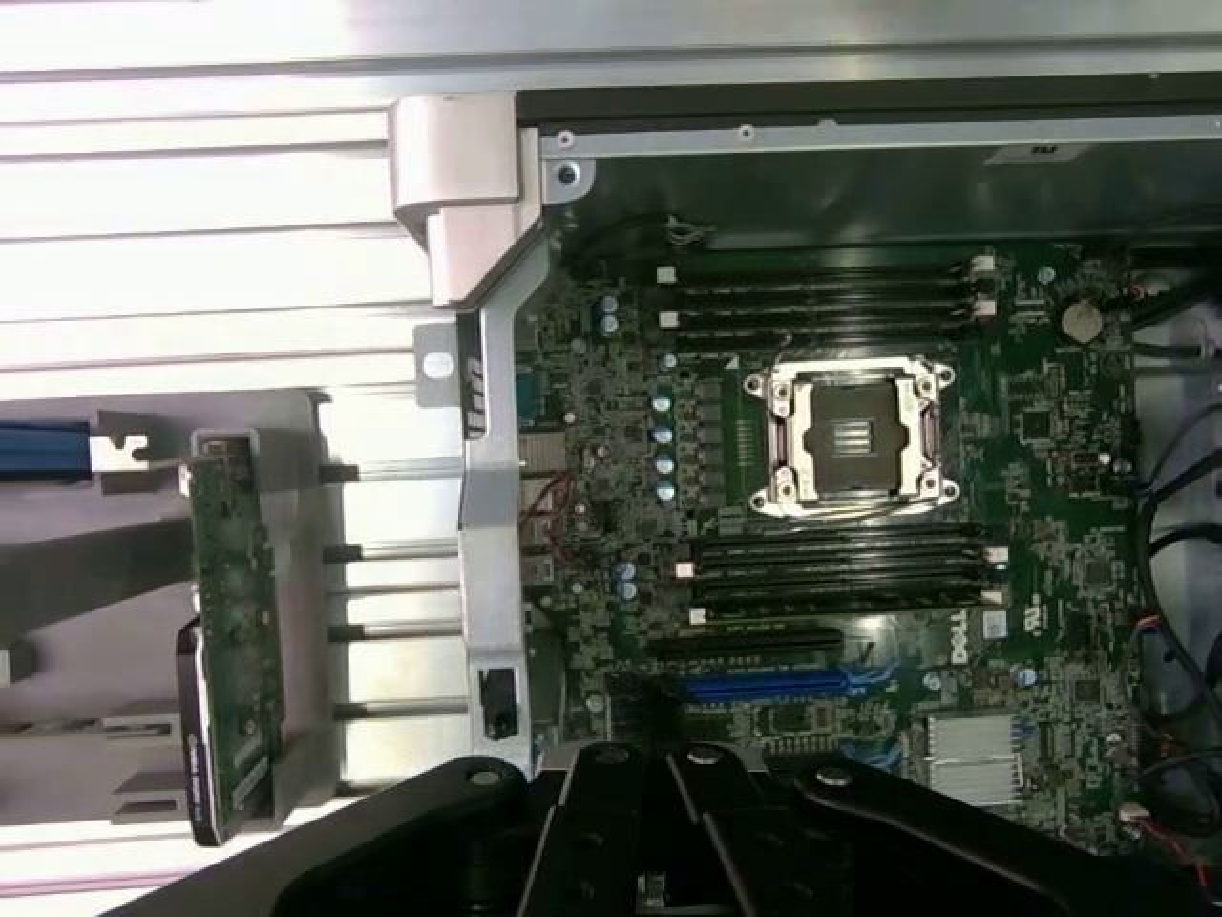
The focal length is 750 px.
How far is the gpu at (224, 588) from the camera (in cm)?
32.1
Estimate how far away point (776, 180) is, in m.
0.24
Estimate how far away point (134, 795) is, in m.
0.35
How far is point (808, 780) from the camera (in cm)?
10.1
